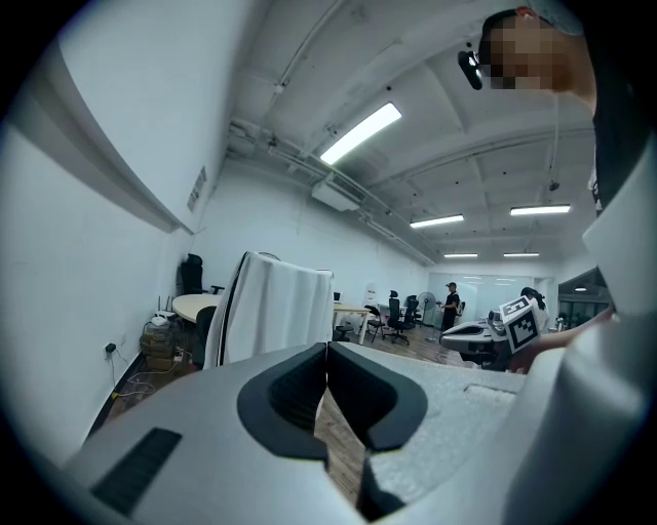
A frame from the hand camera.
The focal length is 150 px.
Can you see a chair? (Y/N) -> Y
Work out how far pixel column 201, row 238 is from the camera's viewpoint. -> About 2.14 m
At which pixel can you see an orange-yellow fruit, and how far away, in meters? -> I can't answer that: there isn't an orange-yellow fruit in the photo.
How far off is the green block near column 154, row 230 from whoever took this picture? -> This image doesn't seem to have a green block in it.
